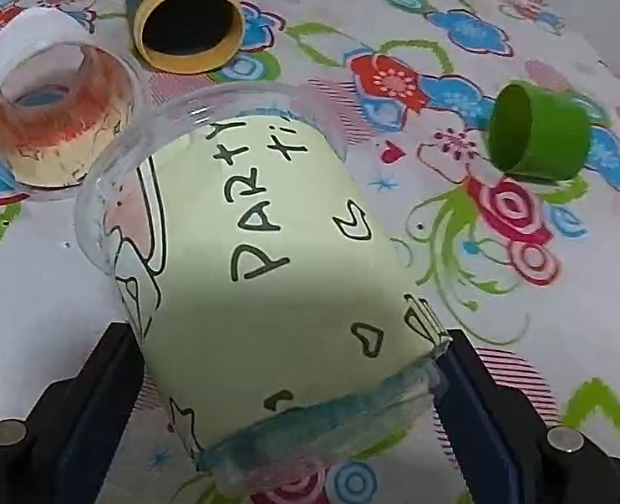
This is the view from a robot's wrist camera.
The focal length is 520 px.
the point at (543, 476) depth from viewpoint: 7 centimetres
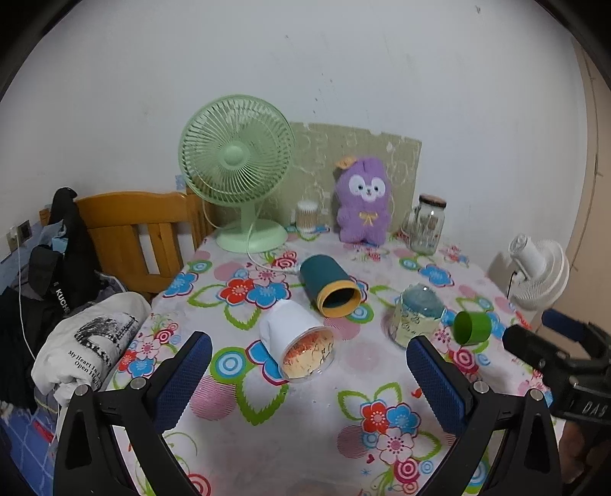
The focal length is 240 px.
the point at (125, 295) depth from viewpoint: 51 centimetres
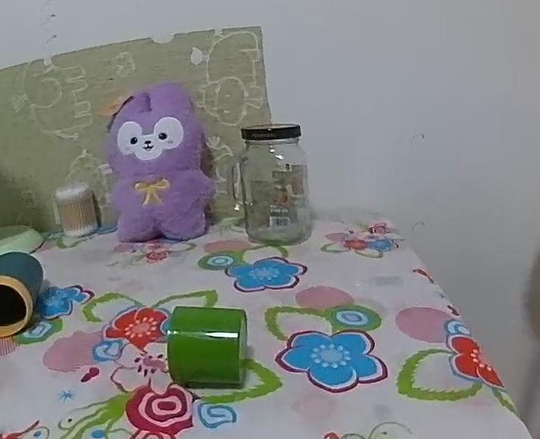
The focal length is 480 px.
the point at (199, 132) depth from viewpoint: 65 centimetres
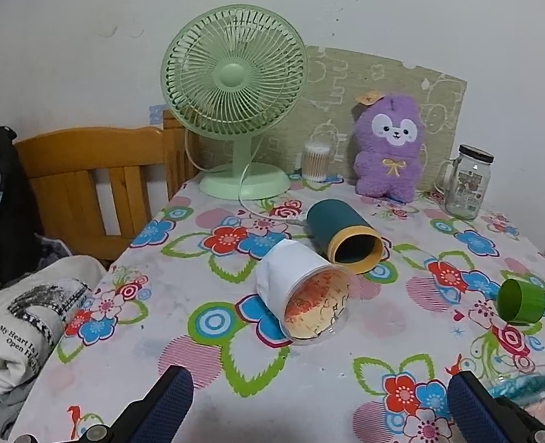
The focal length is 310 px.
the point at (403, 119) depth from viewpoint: 54 centimetres
